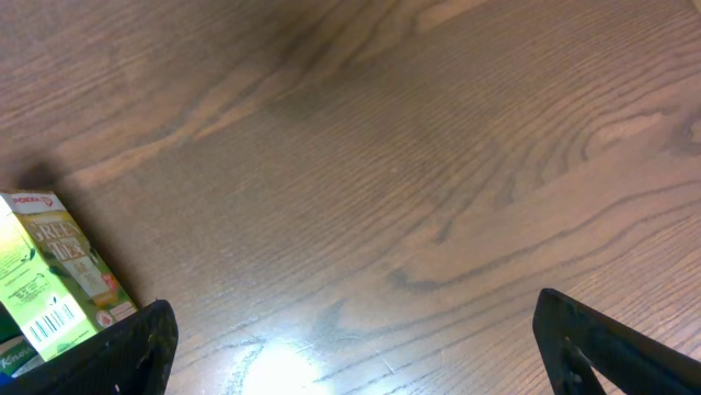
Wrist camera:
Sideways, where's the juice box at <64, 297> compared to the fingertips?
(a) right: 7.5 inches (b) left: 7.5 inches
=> b
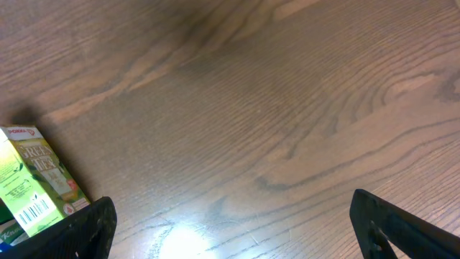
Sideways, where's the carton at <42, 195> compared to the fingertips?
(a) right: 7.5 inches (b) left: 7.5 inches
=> b
